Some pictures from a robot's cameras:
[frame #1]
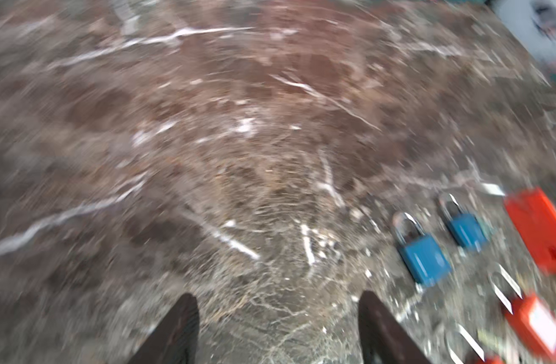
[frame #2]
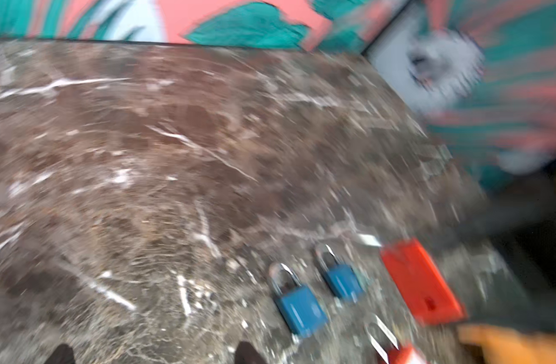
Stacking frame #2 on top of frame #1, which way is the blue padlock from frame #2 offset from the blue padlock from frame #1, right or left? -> left
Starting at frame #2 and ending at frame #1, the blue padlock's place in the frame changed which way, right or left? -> right
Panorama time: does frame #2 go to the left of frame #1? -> no
